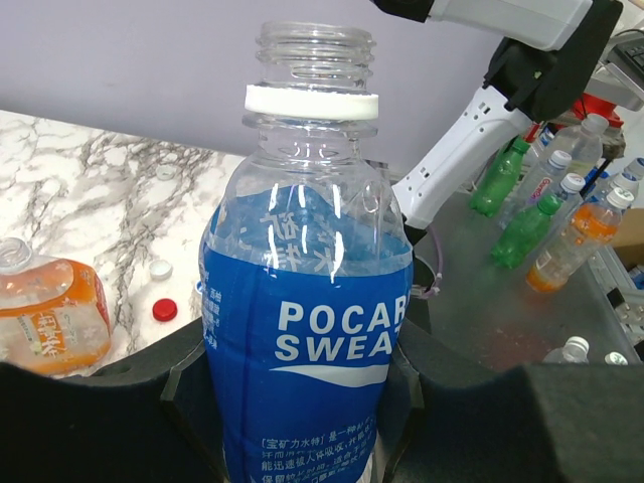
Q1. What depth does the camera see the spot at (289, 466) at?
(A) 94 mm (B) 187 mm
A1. (A)

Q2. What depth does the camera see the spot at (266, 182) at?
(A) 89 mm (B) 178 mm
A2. (A)

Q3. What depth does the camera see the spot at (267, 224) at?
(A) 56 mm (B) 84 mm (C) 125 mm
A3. (B)

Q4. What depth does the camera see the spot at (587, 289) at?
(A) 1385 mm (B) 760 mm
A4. (B)

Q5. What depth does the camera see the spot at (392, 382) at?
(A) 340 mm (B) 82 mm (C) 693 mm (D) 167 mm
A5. (B)

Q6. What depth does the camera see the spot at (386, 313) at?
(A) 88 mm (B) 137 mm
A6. (A)

